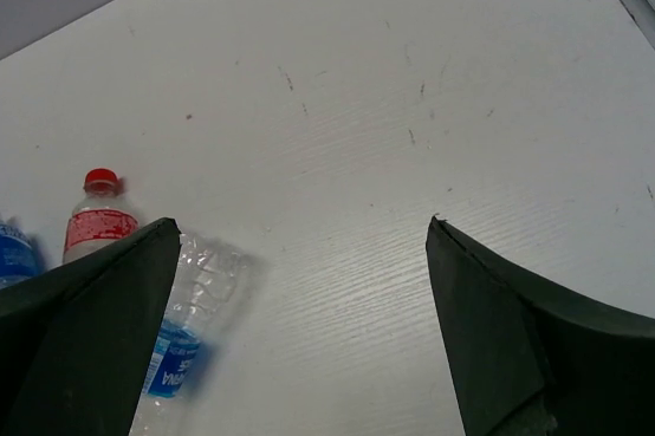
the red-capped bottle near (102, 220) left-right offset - Left: 19 centimeters.
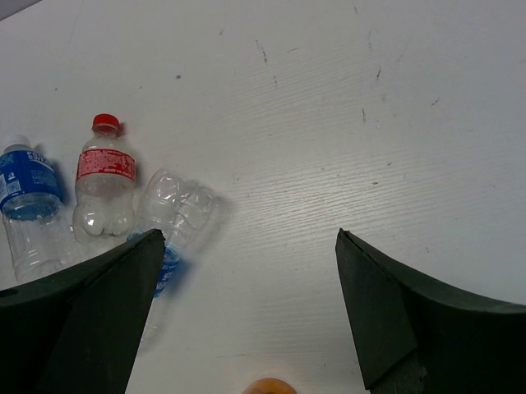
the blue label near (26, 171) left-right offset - Left: 28 centimeters.
